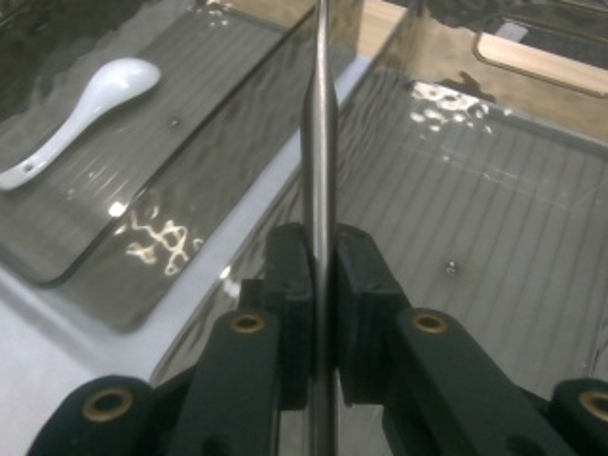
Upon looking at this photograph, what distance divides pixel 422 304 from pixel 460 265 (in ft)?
0.108

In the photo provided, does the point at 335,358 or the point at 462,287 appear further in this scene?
the point at 462,287

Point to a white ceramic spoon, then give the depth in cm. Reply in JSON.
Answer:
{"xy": [116, 84], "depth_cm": 27.6}

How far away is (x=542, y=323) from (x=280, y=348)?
0.197 metres

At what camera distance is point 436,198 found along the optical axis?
0.823 ft

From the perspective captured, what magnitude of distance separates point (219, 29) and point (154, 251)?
217 millimetres

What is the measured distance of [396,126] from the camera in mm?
277

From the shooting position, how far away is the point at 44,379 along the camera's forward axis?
0.660ft

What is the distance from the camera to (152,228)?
7.15 inches

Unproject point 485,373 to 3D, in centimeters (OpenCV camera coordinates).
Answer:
(2.5, 2.0, 5.8)

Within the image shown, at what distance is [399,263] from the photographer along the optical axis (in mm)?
231

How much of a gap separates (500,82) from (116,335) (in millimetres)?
279

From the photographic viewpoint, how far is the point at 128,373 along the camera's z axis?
0.666ft

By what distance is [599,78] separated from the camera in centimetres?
24.7

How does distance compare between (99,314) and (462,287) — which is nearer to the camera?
(99,314)

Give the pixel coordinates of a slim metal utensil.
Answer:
(318, 114)

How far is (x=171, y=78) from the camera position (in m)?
0.300

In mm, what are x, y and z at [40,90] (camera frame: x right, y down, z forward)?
(-188, -98, 282)

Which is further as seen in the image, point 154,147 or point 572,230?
point 154,147
